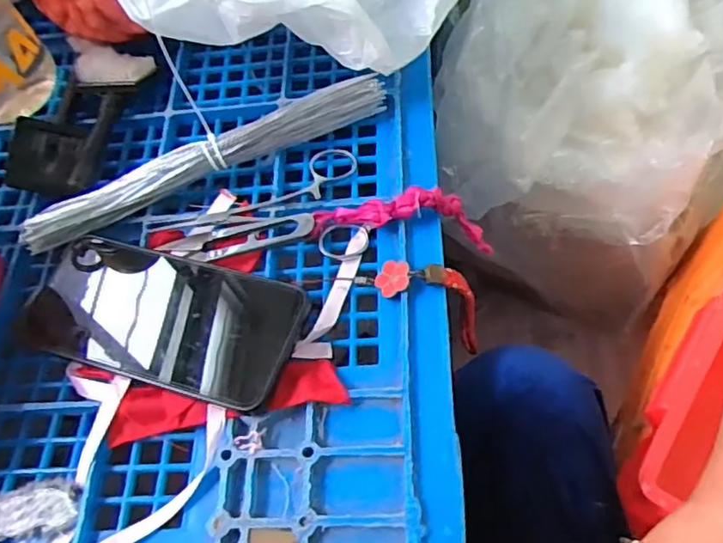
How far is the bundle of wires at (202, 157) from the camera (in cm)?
42.5
